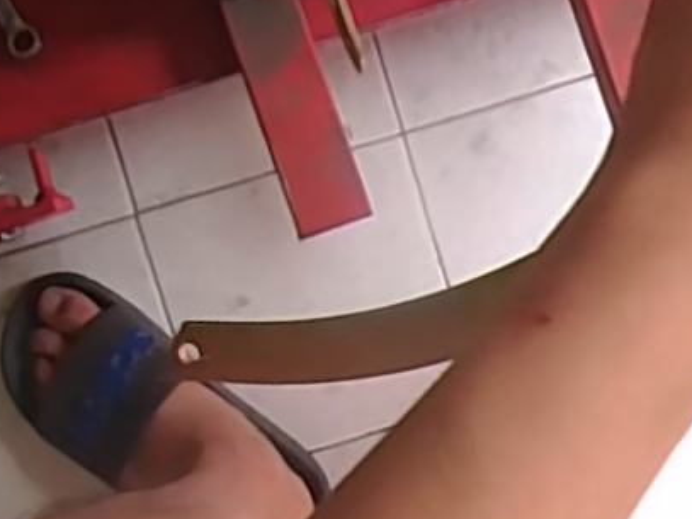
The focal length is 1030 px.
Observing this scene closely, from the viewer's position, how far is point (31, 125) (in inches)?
20.84

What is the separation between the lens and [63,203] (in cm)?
56.1

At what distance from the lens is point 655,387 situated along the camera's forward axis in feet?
0.544

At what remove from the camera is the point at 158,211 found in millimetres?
717

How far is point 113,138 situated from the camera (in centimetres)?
70.7

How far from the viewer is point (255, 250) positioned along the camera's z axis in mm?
715

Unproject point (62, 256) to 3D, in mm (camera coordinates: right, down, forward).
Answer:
(-197, -2, 704)

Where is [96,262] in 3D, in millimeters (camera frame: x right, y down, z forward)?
(-174, 3, 707)

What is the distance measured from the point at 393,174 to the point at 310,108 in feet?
0.724

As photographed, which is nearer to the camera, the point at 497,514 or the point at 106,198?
the point at 497,514

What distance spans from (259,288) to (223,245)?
3.9cm

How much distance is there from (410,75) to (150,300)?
24.0cm

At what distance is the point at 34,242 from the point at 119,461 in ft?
0.541

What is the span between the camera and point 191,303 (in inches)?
28.19

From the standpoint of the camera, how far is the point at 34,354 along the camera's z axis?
67.8 cm

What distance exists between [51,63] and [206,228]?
0.679ft

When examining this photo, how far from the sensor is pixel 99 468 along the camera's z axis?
2.166 ft

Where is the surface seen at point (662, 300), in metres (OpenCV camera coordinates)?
(0.049, 0.007, 0.165)

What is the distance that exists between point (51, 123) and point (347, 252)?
254mm
